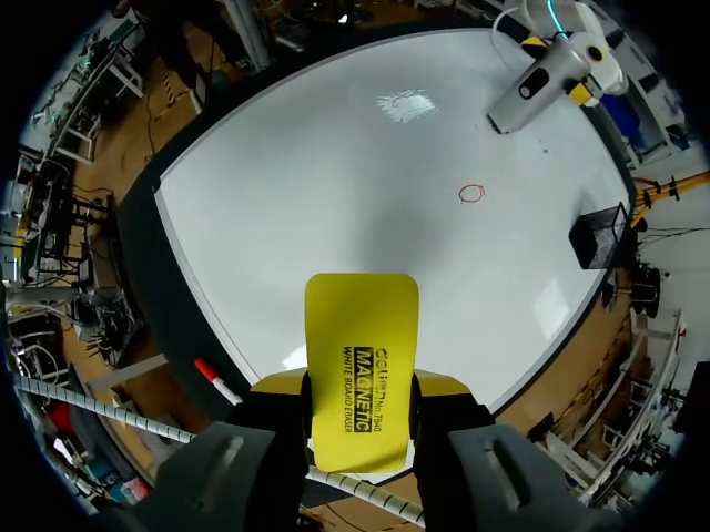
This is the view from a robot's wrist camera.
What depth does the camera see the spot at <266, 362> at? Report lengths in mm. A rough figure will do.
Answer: 249 millimeters
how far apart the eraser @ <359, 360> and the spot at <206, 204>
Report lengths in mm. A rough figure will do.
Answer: 289 millimeters
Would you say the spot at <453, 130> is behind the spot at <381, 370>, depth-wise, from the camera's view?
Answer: Yes
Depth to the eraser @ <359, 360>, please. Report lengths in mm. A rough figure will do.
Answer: 93 millimeters
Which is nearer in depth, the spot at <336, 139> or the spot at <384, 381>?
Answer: The spot at <384, 381>
